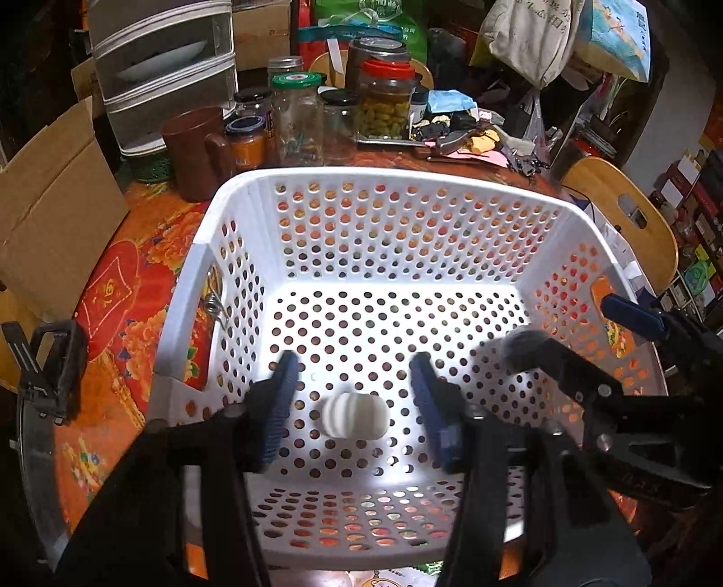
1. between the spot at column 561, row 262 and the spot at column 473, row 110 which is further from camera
spot at column 473, row 110
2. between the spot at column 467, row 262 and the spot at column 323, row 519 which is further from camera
spot at column 467, row 262
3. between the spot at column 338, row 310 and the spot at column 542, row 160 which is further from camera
spot at column 542, row 160
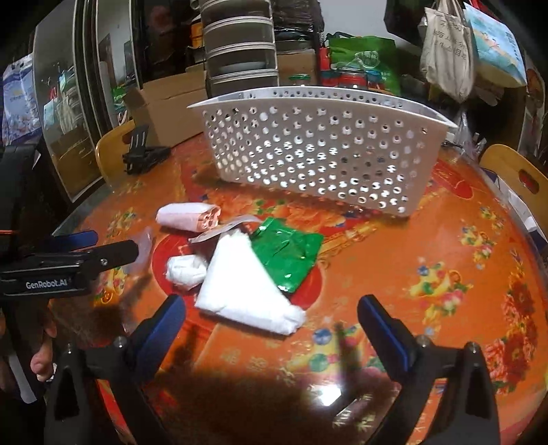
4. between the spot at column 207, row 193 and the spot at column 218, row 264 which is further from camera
spot at column 207, row 193
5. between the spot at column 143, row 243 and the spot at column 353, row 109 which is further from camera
spot at column 143, row 243
